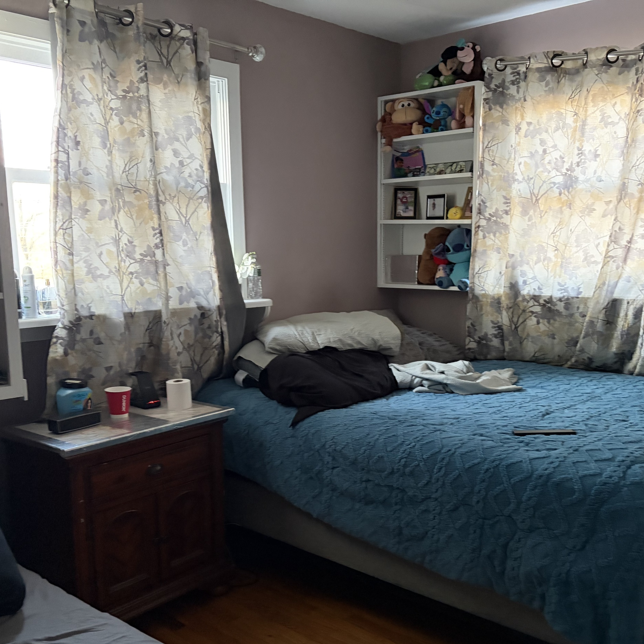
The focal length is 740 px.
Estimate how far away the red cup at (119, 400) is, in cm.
267.3
